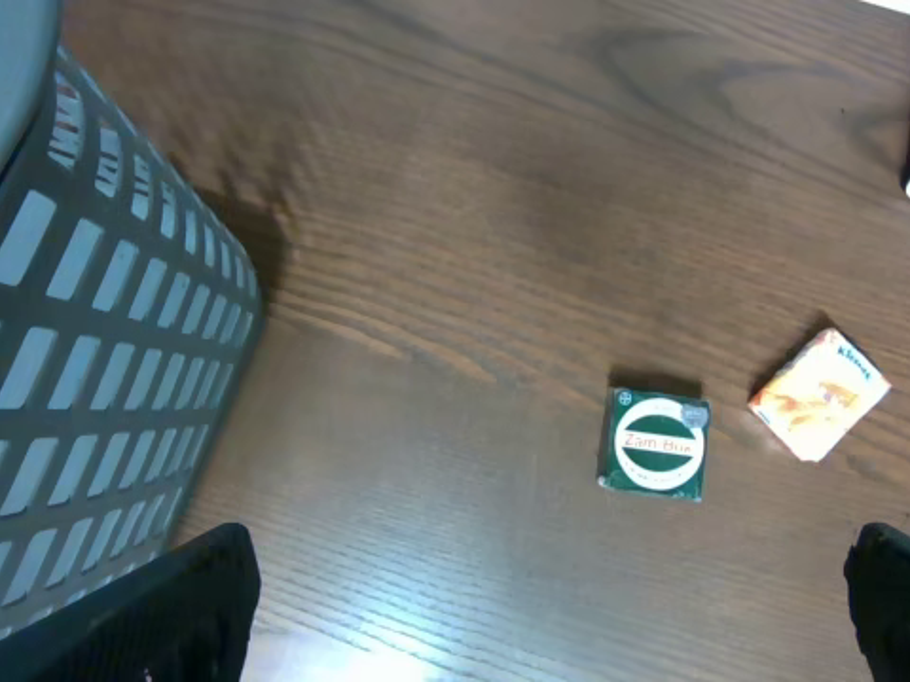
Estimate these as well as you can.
Question: How much further along its pointing direction must the tool tip go to reach the level of the grey basket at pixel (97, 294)?
Answer: 4.8 inches.

Question: My fingers vs the grey basket: how far apart, left to right?
Answer: Left 5.9 inches.

